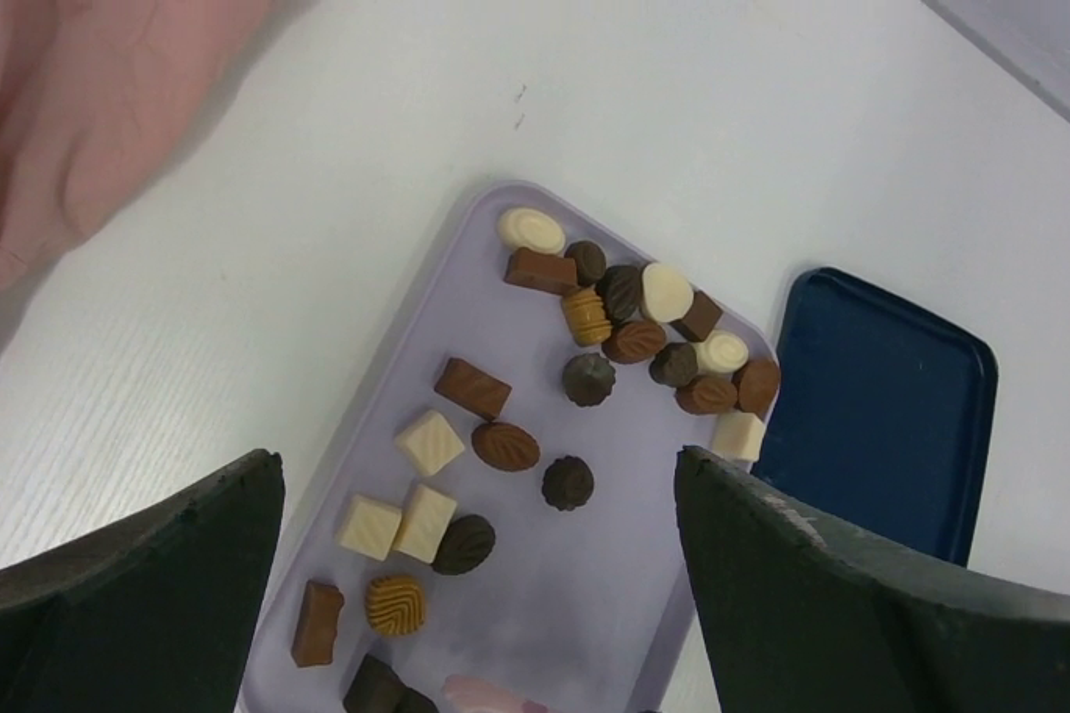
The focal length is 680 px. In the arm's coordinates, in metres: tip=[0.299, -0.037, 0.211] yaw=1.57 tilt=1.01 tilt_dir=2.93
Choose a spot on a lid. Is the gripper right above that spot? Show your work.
Lid: at (877, 441)
Going straight down, the gripper lands at: (354, 452)
Offset right in the picture ≈ 0.347 m
Offset up in the picture ≈ 0.004 m
Picture right, in the arm's axes = (cos(yaw), sin(yaw)) = (cos(1.57), sin(1.57)) = (0.001, 1.000)
Picture up, in the arm's axes = (-sin(yaw), cos(yaw)) = (-1.000, 0.001)
Move = offset right * picture right + offset up * picture up = 0.347 * (0.001, 1.000) + 0.004 * (-1.000, 0.001) = (-0.004, 0.347) m
Goal = tip + move = (0.299, -0.037) + (-0.004, 0.347) = (0.295, 0.310) m
Distance to move = sqrt((-0.004)^2 + 0.347^2) = 0.347 m
Lined up (within 0.02 m)? 0.347 >= 0.02, so no
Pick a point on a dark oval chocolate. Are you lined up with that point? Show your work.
Dark oval chocolate: at (467, 543)
Going straight down, the gripper lands at: (354, 452)
Offset right in the picture ≈ 0.056 m
Offset up in the picture ≈ -0.046 m
Picture right, in the arm's axes = (cos(yaw), sin(yaw)) = (cos(1.57), sin(1.57)) = (0.001, 1.000)
Picture up, in the arm's axes = (-sin(yaw), cos(yaw)) = (-1.000, 0.001)
Move = offset right * picture right + offset up * picture up = 0.056 * (0.001, 1.000) + (-0.046) * (-1.000, 0.001) = (0.046, 0.056) m
Goal = tip + move = (0.299, -0.037) + (0.046, 0.056) = (0.345, 0.019) m
Distance to move = sqrt(0.046^2 + 0.056^2) = 0.072 m
Lined up (within 0.02 m)? 0.072 >= 0.02, so no
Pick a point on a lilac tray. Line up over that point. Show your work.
Lilac tray: at (559, 621)
Going straight down, the gripper lands at: (354, 452)
Offset right in the picture ≈ 0.113 m
Offset up in the picture ≈ -0.092 m
Picture right, in the arm's axes = (cos(yaw), sin(yaw)) = (cos(1.57), sin(1.57)) = (0.001, 1.000)
Picture up, in the arm's axes = (-sin(yaw), cos(yaw)) = (-1.000, 0.001)
Move = offset right * picture right + offset up * picture up = 0.113 * (0.001, 1.000) + (-0.092) * (-1.000, 0.001) = (0.092, 0.113) m
Goal = tip + move = (0.299, -0.037) + (0.092, 0.113) = (0.391, 0.076) m
Distance to move = sqrt(0.092^2 + 0.113^2) = 0.146 m
Lined up to begin with (within 0.02 m)? 0.146 >= 0.02, so no
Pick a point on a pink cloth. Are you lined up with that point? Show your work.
Pink cloth: at (3, 108)
Going straight down, the gripper lands at: (354, 452)
Offset right in the picture ≈ -0.144 m
Offset up in the picture ≈ 0.134 m
Picture right, in the arm's axes = (cos(yaw), sin(yaw)) = (cos(1.57), sin(1.57)) = (0.001, 1.000)
Picture up, in the arm's axes = (-sin(yaw), cos(yaw)) = (-1.000, 0.001)
Move = offset right * picture right + offset up * picture up = -0.144 * (0.001, 1.000) + 0.134 * (-1.000, 0.001) = (-0.134, -0.144) m
Goal = tip + move = (0.299, -0.037) + (-0.134, -0.144) = (0.165, -0.181) m
Distance to move = sqrt((-0.134)^2 + (-0.144)^2) = 0.197 m
Lined up (within 0.02 m)? 0.197 >= 0.02, so no
